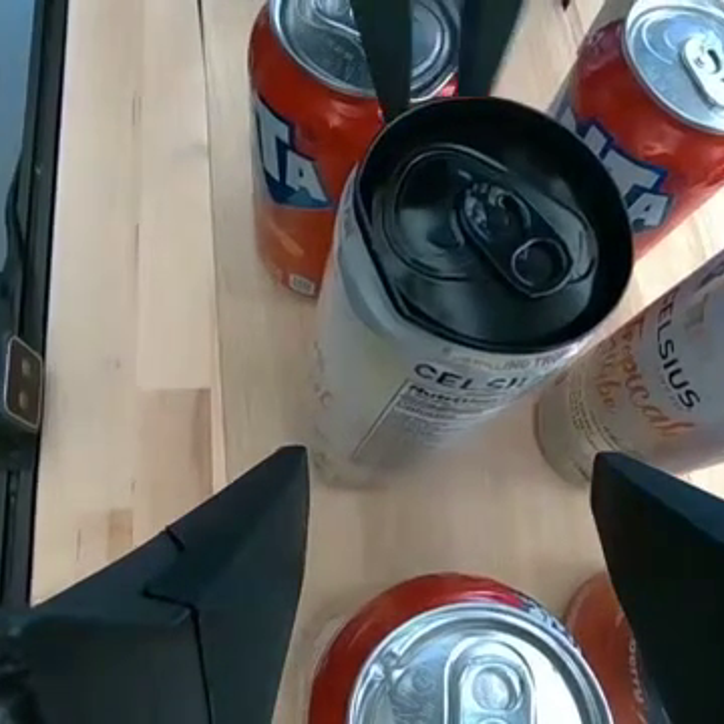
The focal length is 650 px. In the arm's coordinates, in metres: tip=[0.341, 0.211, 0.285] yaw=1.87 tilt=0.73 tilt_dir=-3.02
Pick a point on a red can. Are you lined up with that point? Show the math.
Red can: pixel (668, 99)
Going straight down, the gripper lands at: (371, 547)
Offset right in the picture ≈ 0.071 m
Offset up in the picture ≈ 0.117 m
Picture right, in the arm's axes = (cos(yaw), sin(yaw)) = (cos(1.87), sin(1.87)) = (-0.295, 0.956)
Picture up, in the arm's axes = (-sin(yaw), cos(yaw)) = (-0.956, -0.295)
Move = offset right × picture right + offset up × picture up = 0.071 × (-0.295, 0.956) + 0.117 × (-0.956, -0.295) = (-0.133, 0.033) m
New position = tip + move = (0.341, 0.211) + (-0.133, 0.033) = (0.208, 0.244) m
Length of the move = √((-0.133)² + 0.033²) = 0.137 m
Lined up (within 0.02 m)? 0.137 ≥ 0.02, so no
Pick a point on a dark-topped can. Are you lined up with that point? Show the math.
Dark-topped can: pixel (481, 264)
Going straight down, the gripper lands at: (371, 547)
Offset right in the picture ≈ 0.001 m
Offset up in the picture ≈ 0.035 m
Picture right, in the arm's axes = (cos(yaw), sin(yaw)) = (cos(1.87), sin(1.87)) = (-0.295, 0.956)
Picture up, in the arm's axes = (-sin(yaw), cos(yaw)) = (-0.956, -0.295)
Move = offset right × picture right + offset up × picture up = 0.001 × (-0.295, 0.956) + 0.035 × (-0.956, -0.295) = (-0.034, -0.009) m
New position = tip + move = (0.341, 0.211) + (-0.034, -0.009) = (0.307, 0.202) m
Length of the move = √((-0.034)² + (-0.009)²) = 0.035 m
Lined up (within 0.02 m)? 0.035 ≥ 0.02, so no
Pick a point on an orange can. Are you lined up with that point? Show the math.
Orange can: pixel (598, 624)
Going straight down, the gripper lands at: (371, 547)
Offset right in the picture ≈ 0.073 m
Offset up in the picture ≈ -0.027 m
Picture right, in the arm's axes = (cos(yaw), sin(yaw)) = (cos(1.87), sin(1.87)) = (-0.295, 0.956)
Picture up, in the arm's axes = (-sin(yaw), cos(yaw)) = (-0.956, -0.295)
Move = offset right × picture right + offset up × picture up = 0.073 × (-0.295, 0.956) + (-0.027) × (-0.956, -0.295) = (0.004, 0.078) m
New position = tip + move = (0.341, 0.211) + (0.004, 0.078) = (0.345, 0.289) m
Length of the move = √(0.004² + 0.078²) = 0.078 m
Lined up (within 0.02 m)? 0.078 ≥ 0.02, so no
